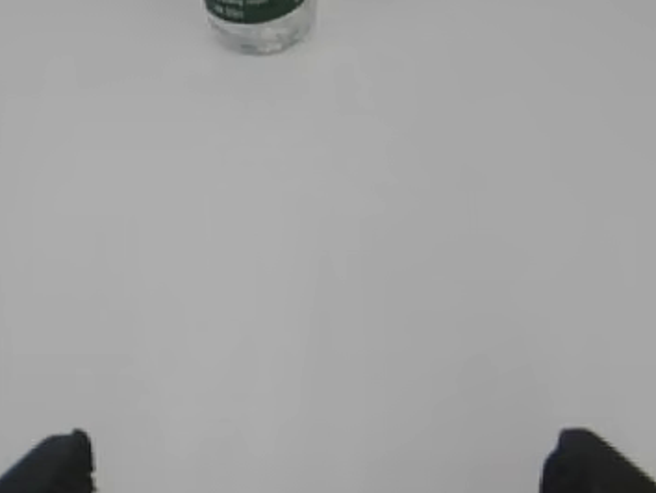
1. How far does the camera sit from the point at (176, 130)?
Looks like 0.463 m.
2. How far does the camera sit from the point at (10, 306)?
Looks like 0.404 m.
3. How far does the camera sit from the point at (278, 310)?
Looks like 0.396 m.
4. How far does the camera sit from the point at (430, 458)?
Looks like 0.351 m.
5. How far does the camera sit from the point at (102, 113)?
Looks like 0.473 m.
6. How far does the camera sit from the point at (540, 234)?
Looks like 0.411 m.
